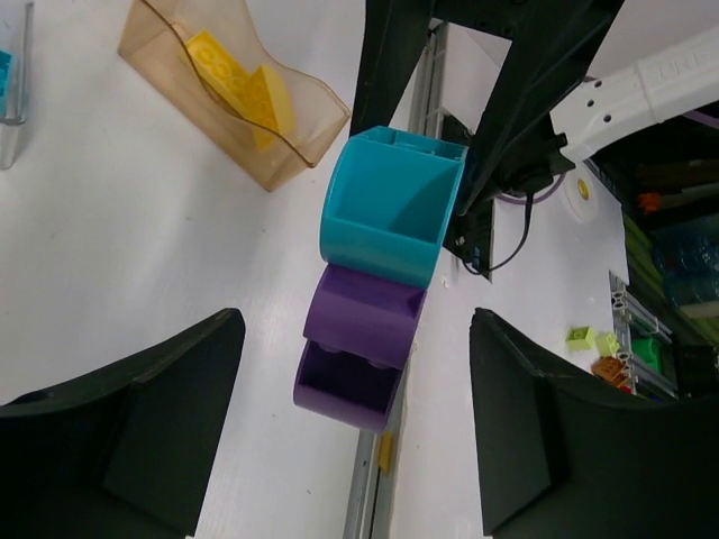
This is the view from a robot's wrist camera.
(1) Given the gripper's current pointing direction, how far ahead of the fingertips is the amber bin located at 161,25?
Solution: 223 millimetres ahead.
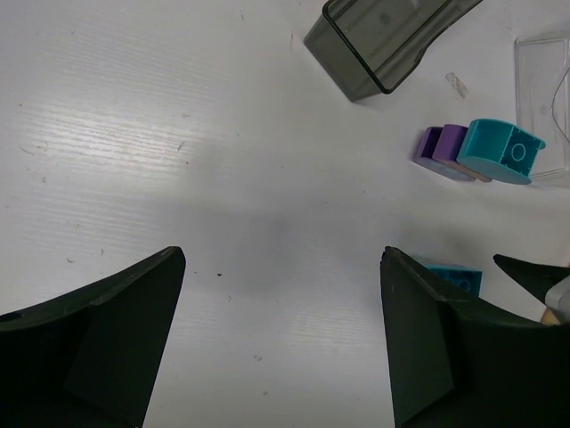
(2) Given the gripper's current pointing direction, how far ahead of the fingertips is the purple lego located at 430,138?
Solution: 180 millimetres ahead.
